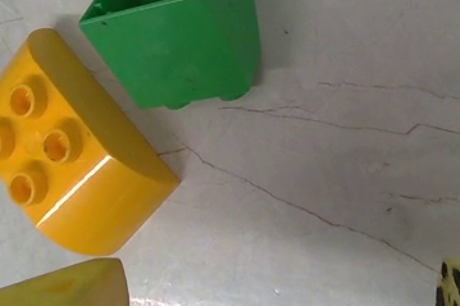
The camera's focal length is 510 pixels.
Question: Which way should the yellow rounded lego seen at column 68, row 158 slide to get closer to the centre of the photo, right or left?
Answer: Right

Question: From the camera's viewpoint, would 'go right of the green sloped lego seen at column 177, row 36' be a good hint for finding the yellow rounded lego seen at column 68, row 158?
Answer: No

